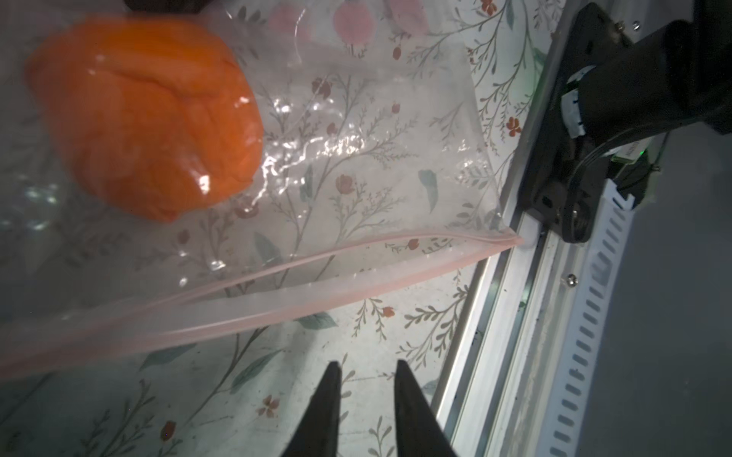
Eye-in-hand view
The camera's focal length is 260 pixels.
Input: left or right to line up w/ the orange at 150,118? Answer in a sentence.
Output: The answer is left.
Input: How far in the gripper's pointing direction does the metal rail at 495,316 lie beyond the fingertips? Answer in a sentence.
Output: It's 7.6 centimetres.
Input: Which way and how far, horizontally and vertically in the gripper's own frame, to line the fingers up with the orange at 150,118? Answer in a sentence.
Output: You'd move 6.9 centimetres left and 8.0 centimetres up.
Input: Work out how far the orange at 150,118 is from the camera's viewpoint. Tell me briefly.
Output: Approximately 8.2 centimetres.
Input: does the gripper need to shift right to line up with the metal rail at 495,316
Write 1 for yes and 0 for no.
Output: 1
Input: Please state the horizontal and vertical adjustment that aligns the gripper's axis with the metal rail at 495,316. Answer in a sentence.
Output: Shift 9.3 centimetres right and 4.9 centimetres down.
